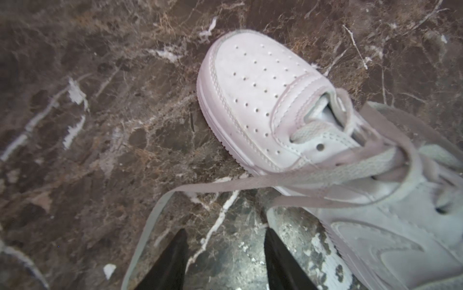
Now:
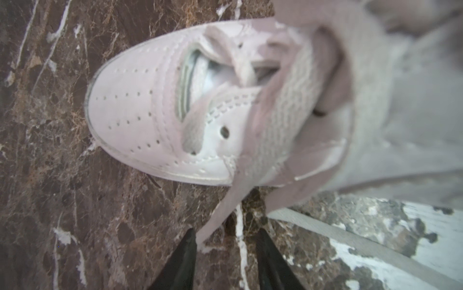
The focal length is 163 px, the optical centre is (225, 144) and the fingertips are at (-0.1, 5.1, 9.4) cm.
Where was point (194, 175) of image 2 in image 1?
[263, 150]
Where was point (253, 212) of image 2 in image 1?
[244, 201]
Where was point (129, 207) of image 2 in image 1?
[158, 123]
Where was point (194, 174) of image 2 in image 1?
[265, 149]
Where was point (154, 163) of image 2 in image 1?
[243, 121]
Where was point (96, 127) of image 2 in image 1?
[220, 62]
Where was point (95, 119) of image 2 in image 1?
[224, 56]
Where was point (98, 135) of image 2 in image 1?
[215, 67]
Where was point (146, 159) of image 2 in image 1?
[239, 113]
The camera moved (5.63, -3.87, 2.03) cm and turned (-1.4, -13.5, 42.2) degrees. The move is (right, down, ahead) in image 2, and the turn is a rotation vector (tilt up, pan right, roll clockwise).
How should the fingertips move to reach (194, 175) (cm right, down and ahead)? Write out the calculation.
Match in image 1: (263, 150)
Lens distortion: small
Corrected for the turn = (263, 150) rotated by (1.4, 13.5, -42.2) degrees = (295, 103)
Shift in x = 295 - 194 = 101 px
Pixels from centre = 295 - 225 = 70 px
Depth = (focal length * move right - pixels from centre * move ahead) / shift = (163 * 5.63 - 70 * 2.03) / 101 = (917.69 - 142.1) / 101 = 775.59 / 101 = 7.7 cm
Right of the camera = (x - centre x) * depth / focal length = (194 - 225) * 7.7 / 163 = -1.5 cm
Down from the camera = (y - centre y) * depth / focal length = (175 - 144) * 7.7 / 163 = 1.5 cm
Offset = (right, down, depth) - fingertips = (-1.5, 1.5, 7.7) - (-0.1, 5.1, 9.4) = (-1.4, -3.6, -1.7) cm
Is that point where the fingertips would close? no
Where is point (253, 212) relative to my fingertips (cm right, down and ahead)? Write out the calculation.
Match in image 1: (244, 201)
Lens distortion: small
Corrected for the turn = (244, 201) rotated by (1.4, 13.5, -42.2) degrees = (317, 158)
Shift in x = 317 - 253 = 64 px
Pixels from centre = 317 - 225 = 92 px
Depth = (focal length * move right - pixels from centre * move ahead) / shift = (163 * 5.63 - 92 * 2.03) / 64 = (917.69 - 186.76) / 64 = 730.93 / 64 = 11.4 cm
Right of the camera: about 2.0 cm
Down from the camera: about 4.4 cm
Offset = (right, down, depth) - fingertips = (2.0, 4.4, 11.4) - (-0.1, 5.1, 9.4) = (2.1, -0.7, 2.0) cm
Is that point where the fingertips would close? no
